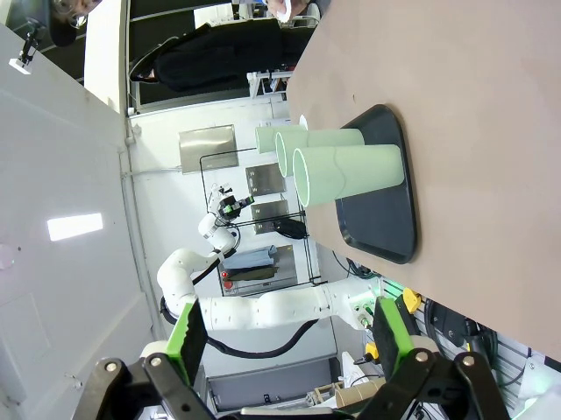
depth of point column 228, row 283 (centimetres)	413
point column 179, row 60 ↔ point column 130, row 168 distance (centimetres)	248
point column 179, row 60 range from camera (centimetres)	212
